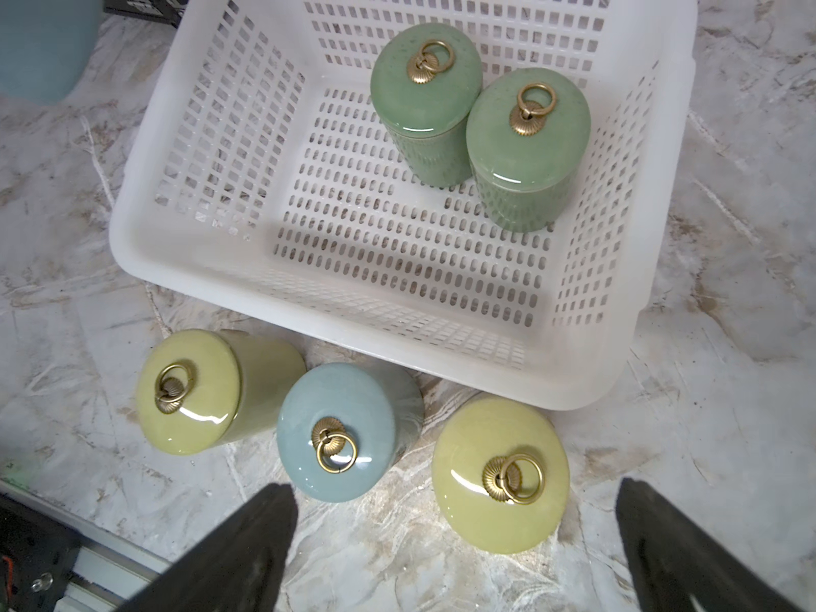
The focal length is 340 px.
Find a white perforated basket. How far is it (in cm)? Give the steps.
Pixel: (133, 224)
Endpoints: (160, 73), (666, 217)
Span in the image = √((666 − 160)² + (217 − 73)²) = 526 px
Physical span ≈ 35.3 cm
Distance = focal length × physical span / span in the image = 340 × 35.3 / 526 = 22.8 cm
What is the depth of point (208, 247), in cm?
27.7
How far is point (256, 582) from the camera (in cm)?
8.1
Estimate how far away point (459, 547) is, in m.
0.27
